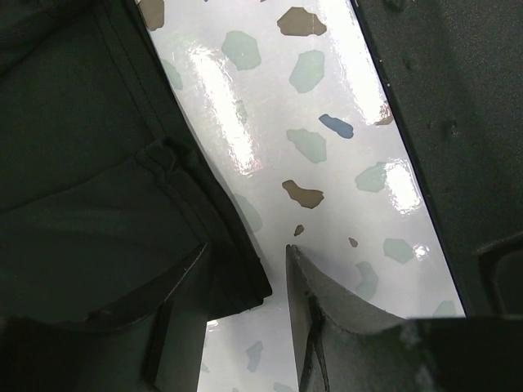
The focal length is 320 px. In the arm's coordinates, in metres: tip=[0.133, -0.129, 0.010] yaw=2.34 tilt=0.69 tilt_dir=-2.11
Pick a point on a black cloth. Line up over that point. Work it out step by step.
Black cloth: at (109, 184)
Where the gripper would land: (250, 249)
Error right in the picture ≈ -0.073 m
Error up in the picture ≈ 0.029 m
Picture right, in the arm's axes = (cos(yaw), sin(yaw)) = (cos(2.34), sin(2.34)) = (-0.696, 0.718)
Picture up, in the arm's axes = (-sin(yaw), cos(yaw)) = (-0.718, -0.696)
Move = error right · picture right + error up · picture up = -0.073 · (-0.696, 0.718) + 0.029 · (-0.718, -0.696) = (0.030, -0.073) m
Goal = tip + move = (0.133, -0.129) + (0.030, -0.073) = (0.163, -0.202) m
Length of the move = √(0.030² + (-0.073)²) = 0.079 m
Lined up before moving (within 0.02 m)? 0.079 ≥ 0.02, so no
